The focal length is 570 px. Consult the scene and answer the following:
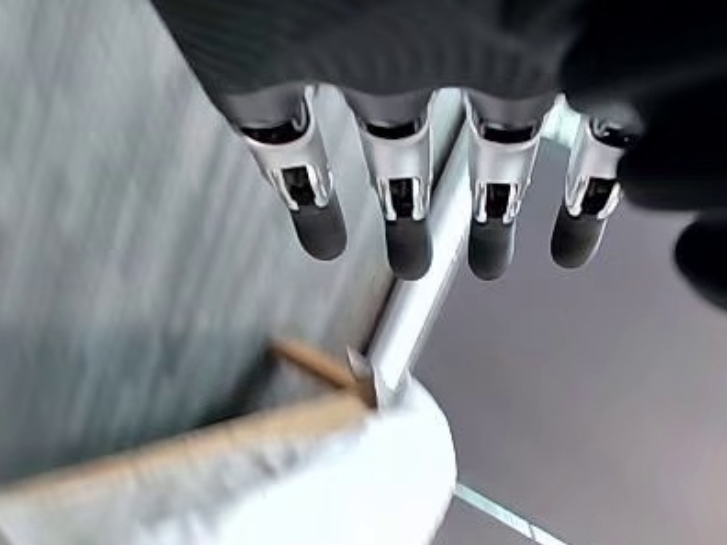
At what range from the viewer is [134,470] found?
0.640m

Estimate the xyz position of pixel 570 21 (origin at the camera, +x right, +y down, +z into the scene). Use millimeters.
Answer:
(22, -27, 65)

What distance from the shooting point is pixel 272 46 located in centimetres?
9.0

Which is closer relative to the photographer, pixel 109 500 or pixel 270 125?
pixel 270 125

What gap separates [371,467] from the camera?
821mm

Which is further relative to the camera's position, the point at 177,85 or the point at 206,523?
the point at 177,85

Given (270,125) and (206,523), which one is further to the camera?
(206,523)

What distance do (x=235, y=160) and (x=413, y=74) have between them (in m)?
1.058

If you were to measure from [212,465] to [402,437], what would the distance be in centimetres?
37.4

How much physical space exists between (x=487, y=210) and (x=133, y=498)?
561 millimetres

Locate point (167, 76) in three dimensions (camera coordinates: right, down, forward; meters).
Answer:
(-0.265, -0.266, 0.912)

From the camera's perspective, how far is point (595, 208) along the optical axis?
5.43 inches

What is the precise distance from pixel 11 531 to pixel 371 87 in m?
0.547

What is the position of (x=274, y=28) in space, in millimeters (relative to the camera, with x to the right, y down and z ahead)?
(-11, -32, 86)

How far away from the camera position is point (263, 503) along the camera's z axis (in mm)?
601

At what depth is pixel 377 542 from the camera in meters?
0.714

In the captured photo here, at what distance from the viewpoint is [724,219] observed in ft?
0.215

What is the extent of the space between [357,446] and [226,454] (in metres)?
0.199

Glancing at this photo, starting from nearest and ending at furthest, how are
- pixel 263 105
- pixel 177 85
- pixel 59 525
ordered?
pixel 263 105 → pixel 59 525 → pixel 177 85

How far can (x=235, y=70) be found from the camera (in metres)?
0.097

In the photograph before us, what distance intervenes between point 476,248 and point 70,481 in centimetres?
57.9

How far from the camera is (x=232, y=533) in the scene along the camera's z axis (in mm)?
542

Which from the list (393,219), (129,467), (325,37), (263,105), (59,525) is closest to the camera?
(325,37)
